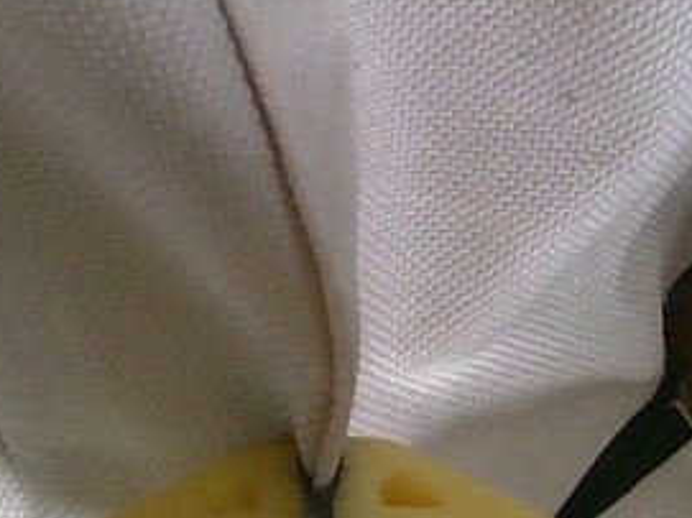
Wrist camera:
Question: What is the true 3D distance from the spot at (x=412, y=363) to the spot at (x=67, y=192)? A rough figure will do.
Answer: 4 cm.

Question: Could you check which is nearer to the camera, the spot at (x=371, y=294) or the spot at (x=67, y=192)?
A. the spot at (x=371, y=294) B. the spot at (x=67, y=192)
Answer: B

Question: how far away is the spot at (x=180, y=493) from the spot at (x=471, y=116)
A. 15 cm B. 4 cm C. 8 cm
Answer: B

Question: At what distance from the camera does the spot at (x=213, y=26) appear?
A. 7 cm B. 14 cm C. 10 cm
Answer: A

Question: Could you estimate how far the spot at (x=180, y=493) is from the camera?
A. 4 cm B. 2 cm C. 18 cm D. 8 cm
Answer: D

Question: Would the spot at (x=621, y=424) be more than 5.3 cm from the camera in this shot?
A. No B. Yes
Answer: B

